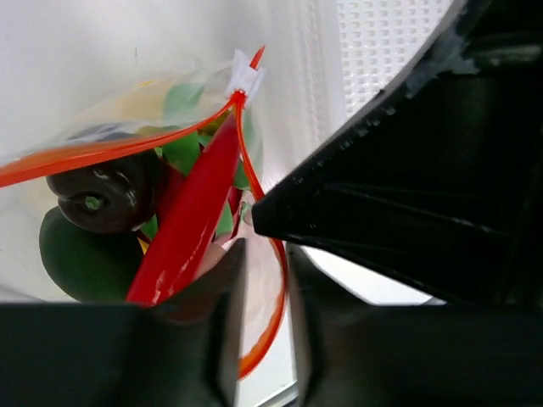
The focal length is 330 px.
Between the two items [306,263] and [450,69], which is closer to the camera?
[450,69]

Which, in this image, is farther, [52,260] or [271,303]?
[271,303]

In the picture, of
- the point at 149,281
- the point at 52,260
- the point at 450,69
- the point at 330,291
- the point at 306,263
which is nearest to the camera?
the point at 450,69

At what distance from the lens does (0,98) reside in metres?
0.30

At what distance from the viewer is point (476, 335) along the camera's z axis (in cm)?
3.3

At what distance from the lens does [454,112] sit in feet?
0.23

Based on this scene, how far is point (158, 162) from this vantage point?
202 mm

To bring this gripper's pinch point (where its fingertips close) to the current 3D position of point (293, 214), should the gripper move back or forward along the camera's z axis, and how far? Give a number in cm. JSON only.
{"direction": "back", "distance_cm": 4.0}

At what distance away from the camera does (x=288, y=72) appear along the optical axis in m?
0.34

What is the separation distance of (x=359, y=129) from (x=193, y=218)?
117 millimetres

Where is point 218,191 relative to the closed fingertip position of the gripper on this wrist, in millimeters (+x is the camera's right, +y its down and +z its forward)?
(-28, -28, 35)

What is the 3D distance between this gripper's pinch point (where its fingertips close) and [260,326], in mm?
247

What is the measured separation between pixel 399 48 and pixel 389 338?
38.6 centimetres

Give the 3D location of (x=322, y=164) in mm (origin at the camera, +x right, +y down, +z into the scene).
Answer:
(14, -12, 95)

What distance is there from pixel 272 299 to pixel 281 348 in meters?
0.06

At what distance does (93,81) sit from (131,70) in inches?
1.43

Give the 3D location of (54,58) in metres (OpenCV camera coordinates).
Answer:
(-0.202, -0.138, 0.303)

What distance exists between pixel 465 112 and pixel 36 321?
0.269 ft

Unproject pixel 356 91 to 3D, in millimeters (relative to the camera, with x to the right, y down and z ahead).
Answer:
(89, -122, 349)

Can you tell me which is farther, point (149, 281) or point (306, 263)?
point (149, 281)

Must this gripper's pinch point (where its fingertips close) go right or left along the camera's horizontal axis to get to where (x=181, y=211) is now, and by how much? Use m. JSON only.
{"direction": "left", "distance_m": 0.047}

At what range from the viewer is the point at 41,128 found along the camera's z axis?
309mm

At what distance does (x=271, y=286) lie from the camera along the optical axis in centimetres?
36.5

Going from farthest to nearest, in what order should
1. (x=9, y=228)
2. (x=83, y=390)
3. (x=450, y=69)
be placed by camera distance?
(x=9, y=228) → (x=450, y=69) → (x=83, y=390)

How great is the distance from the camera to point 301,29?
333mm

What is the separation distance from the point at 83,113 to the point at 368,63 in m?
0.29

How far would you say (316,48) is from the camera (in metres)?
0.34
